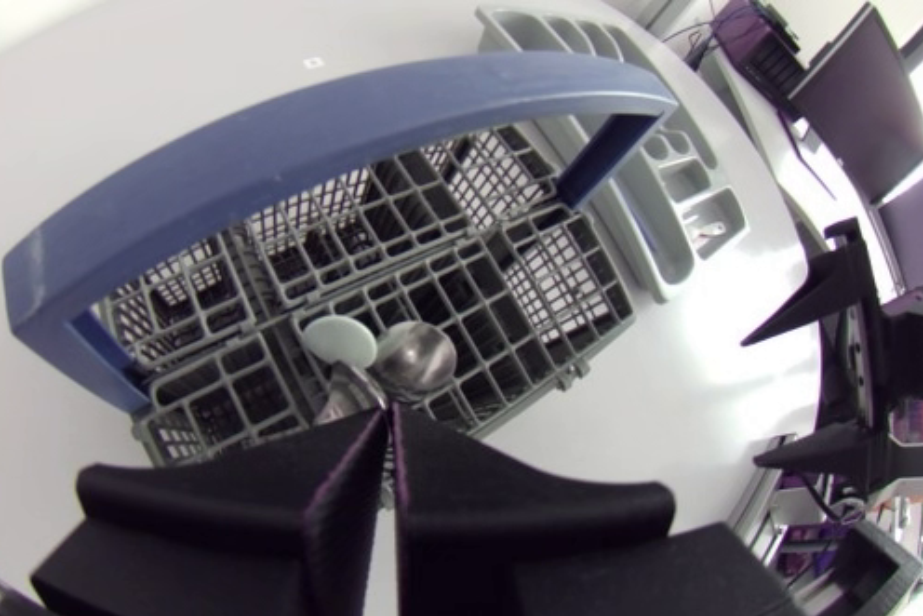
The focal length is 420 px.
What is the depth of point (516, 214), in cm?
19.0
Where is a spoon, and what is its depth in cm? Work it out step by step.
Pixel: (414, 354)
Opposite edges: (395, 327), (433, 391)
Span in pixels = √((433 − 395)² + (391 − 327)²) = 74 px
True span ≈ 2.5 cm
Distance from the camera = focal length × true span / span in pixels = 420 × 2.5 / 74 = 14.2 cm
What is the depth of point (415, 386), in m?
0.139
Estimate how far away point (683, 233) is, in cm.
35.5
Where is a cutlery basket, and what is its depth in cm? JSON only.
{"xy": [330, 131], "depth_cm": 6.2}
